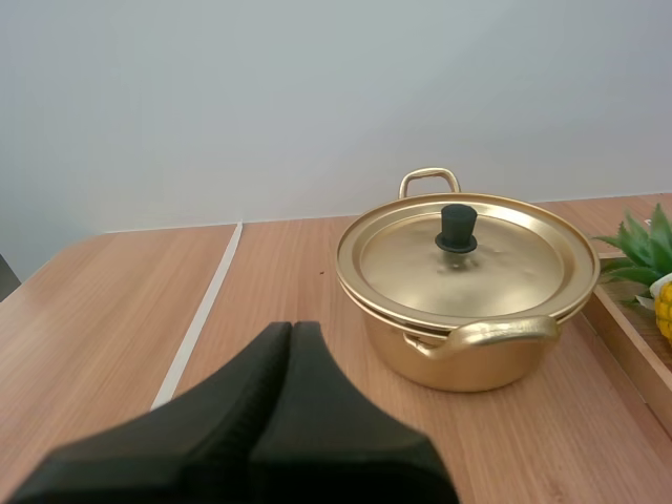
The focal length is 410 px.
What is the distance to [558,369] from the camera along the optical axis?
0.908 feet

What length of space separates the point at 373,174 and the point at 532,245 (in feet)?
0.750

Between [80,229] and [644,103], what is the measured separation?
671mm

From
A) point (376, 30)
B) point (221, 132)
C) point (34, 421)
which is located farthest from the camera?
point (221, 132)

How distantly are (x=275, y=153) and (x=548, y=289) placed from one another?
1.066 feet

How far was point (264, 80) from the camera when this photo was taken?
0.417 metres

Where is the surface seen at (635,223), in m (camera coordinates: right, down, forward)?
(0.224, -0.021, 0.310)

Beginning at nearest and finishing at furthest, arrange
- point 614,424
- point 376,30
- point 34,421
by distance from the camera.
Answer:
1. point 614,424
2. point 34,421
3. point 376,30

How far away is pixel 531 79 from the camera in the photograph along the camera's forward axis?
41.1 cm

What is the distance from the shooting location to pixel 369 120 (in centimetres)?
43.7

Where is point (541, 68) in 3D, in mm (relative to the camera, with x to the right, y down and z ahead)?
(198, -183, 406)

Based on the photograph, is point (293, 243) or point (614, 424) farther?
point (293, 243)

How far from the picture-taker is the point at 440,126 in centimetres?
43.9

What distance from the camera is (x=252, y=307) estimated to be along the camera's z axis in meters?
0.366

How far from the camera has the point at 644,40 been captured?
0.390 metres

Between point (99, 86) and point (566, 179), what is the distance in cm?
52.3

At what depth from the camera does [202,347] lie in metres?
0.326

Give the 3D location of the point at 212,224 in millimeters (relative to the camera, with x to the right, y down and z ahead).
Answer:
(-164, -33, 512)

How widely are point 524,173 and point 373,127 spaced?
0.182 metres

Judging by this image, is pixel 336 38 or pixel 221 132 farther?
pixel 221 132

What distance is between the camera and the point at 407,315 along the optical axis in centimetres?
22.9

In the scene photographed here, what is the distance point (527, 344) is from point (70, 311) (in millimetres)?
395

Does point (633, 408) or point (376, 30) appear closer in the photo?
point (633, 408)
